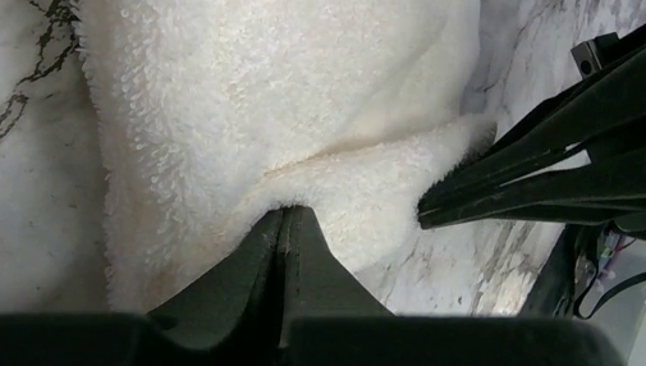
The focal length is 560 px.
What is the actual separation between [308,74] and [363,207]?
0.165 feet

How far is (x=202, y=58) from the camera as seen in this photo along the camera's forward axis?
0.11 m

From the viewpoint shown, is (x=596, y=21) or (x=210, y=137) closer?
(x=210, y=137)

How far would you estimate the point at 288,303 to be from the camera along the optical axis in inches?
3.34

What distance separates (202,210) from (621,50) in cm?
17.7

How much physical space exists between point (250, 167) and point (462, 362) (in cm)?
10.0

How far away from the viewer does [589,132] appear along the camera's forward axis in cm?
17.5

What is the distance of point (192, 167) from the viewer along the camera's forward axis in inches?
4.50

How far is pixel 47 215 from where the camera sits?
0.11m

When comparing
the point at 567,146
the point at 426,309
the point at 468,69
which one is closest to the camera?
the point at 567,146

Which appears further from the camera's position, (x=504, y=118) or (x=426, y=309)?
(x=504, y=118)

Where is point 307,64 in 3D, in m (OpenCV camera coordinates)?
(-0.004, -0.029, 0.135)

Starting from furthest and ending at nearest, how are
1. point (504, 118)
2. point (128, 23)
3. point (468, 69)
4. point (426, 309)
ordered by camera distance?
point (504, 118)
point (426, 309)
point (468, 69)
point (128, 23)

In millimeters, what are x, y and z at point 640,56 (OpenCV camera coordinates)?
(95, -38, 165)

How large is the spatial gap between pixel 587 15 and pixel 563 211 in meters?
0.22

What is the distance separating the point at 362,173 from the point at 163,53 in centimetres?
7.8

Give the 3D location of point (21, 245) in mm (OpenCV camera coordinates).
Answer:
(-59, 12, 106)

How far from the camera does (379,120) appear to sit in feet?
0.57

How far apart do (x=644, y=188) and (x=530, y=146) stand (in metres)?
0.04

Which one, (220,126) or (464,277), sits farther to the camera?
(464,277)

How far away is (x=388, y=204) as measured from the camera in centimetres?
18.2

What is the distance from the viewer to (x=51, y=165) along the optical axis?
10.7cm

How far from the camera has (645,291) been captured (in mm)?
913
